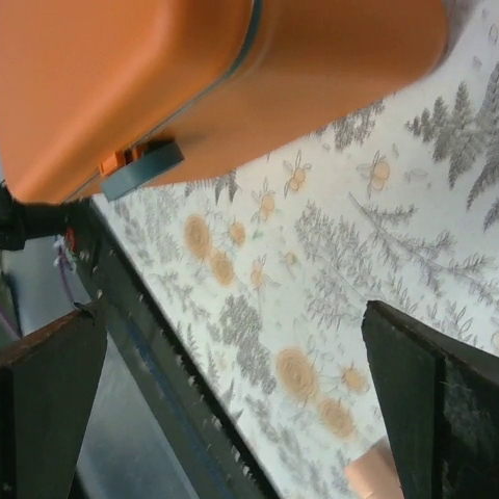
(1) right shift needed to reach the orange lid at pixel (x=96, y=64)?
a. Yes b. No
Solution: b.
(2) What forward advance puts the fingertips level with the orange lid at pixel (x=96, y=64)?
a. 66 millimeters b. 31 millimeters c. 14 millimeters
Solution: a.
